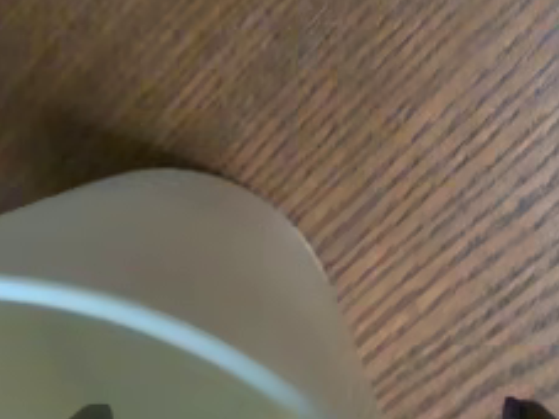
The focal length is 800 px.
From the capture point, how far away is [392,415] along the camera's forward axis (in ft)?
0.499

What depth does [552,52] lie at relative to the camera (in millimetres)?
132

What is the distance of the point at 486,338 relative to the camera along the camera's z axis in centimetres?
14.7

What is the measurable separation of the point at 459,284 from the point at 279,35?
2.15 inches

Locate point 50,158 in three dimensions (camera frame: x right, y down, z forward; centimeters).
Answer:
(-4.1, -0.9, 14.3)

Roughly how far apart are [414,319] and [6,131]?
8.1 centimetres

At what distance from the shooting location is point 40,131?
5.56 inches

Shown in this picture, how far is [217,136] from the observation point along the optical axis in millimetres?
140

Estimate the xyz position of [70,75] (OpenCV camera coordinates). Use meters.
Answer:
(-0.036, -0.023, 0.138)

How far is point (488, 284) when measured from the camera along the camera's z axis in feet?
0.472

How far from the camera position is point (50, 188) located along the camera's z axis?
0.472 feet

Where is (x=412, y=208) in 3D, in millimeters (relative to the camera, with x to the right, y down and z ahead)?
(23, 0, 141)

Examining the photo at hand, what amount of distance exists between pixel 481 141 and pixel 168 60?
56 mm

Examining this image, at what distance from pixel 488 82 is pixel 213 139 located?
48 mm

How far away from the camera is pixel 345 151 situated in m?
0.139

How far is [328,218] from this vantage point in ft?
0.467

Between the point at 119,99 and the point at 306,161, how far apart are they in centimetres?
3.4
